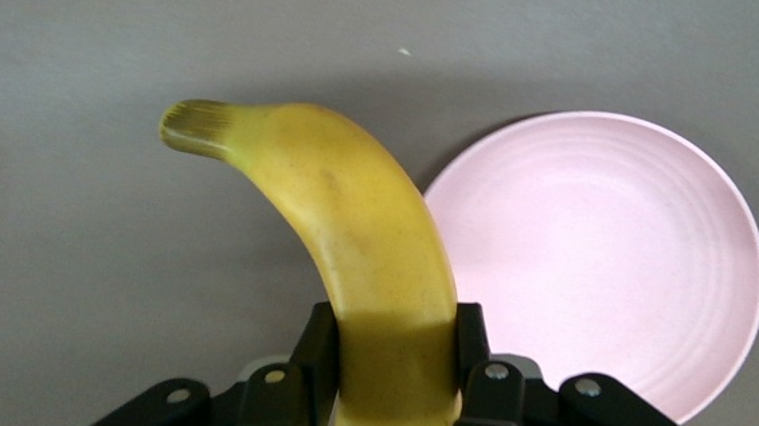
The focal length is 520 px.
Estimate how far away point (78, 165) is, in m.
0.32
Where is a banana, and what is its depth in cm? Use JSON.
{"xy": [363, 235], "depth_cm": 14.1}
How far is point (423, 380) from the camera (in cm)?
13.6
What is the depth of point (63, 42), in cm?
30.6
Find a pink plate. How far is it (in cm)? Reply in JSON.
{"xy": [606, 256], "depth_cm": 29.9}
